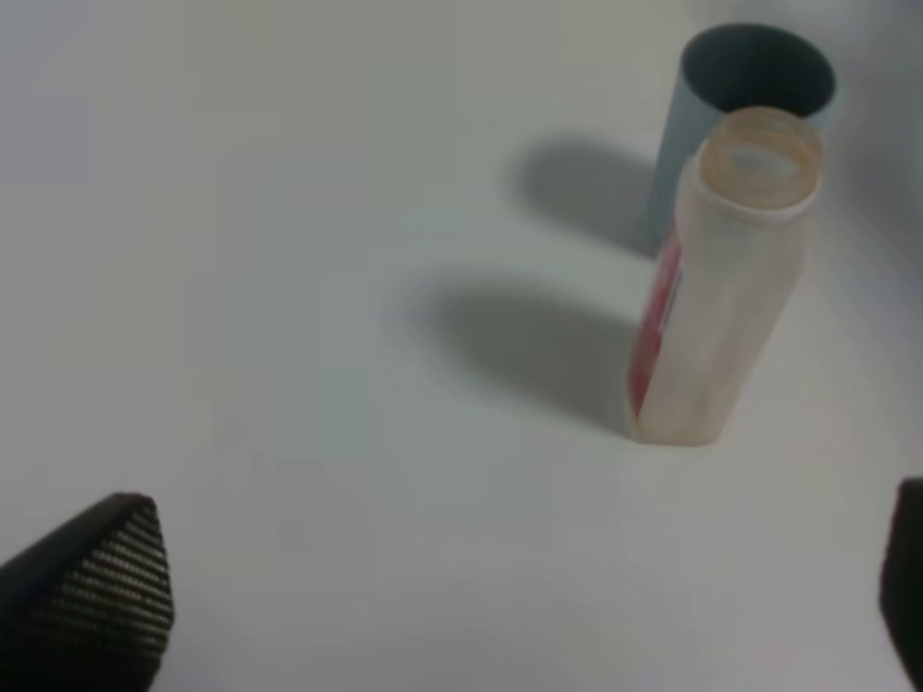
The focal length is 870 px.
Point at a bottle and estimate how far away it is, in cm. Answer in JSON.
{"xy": [736, 245], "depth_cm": 30.7}
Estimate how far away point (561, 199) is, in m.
0.481
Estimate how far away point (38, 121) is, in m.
0.500
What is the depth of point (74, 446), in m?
0.379
